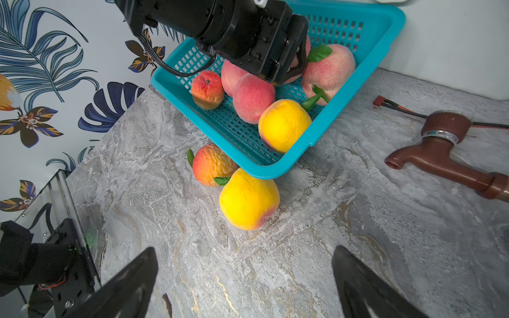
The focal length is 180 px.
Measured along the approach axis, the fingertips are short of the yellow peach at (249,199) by 110 mm.
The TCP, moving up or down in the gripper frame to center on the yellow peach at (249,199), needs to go 54 mm down.
